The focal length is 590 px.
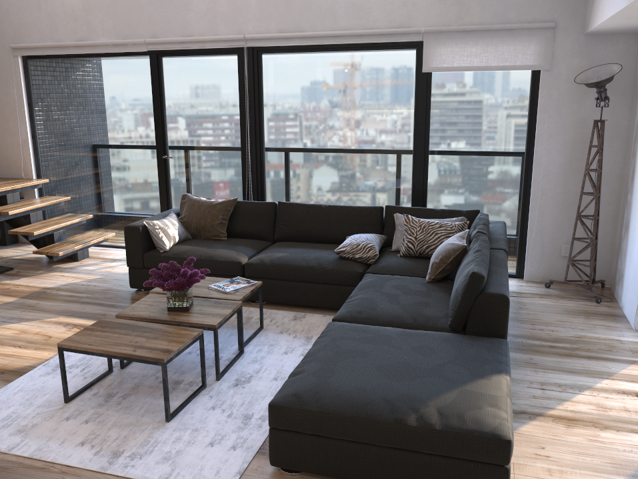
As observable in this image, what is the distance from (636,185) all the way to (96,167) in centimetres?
512

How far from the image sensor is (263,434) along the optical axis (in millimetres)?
2881

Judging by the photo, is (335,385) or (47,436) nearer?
(335,385)

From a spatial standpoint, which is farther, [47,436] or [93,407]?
[93,407]

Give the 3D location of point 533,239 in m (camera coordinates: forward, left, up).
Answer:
(5.16, -1.86, 0.00)

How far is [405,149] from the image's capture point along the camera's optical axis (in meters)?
5.37

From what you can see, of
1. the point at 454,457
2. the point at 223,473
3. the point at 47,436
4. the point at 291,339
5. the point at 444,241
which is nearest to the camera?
the point at 454,457

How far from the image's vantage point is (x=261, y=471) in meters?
2.61

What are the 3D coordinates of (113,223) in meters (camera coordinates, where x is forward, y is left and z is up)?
(6.42, 2.24, 0.17)

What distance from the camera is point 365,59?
17.3 feet

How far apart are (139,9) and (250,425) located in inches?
173

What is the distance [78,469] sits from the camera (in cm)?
262

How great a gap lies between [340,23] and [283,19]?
529 millimetres

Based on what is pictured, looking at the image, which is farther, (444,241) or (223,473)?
(444,241)

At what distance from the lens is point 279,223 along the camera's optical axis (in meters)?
5.23

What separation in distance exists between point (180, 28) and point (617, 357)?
4.62m

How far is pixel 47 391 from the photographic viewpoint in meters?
3.31

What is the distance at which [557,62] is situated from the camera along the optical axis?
4.79m

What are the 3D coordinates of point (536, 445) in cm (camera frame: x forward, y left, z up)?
(280, -103, -97)

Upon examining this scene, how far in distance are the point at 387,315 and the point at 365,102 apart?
2.56m

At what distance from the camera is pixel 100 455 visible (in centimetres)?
272

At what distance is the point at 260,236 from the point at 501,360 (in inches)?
112

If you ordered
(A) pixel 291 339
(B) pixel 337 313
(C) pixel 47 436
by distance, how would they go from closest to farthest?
(C) pixel 47 436
(B) pixel 337 313
(A) pixel 291 339
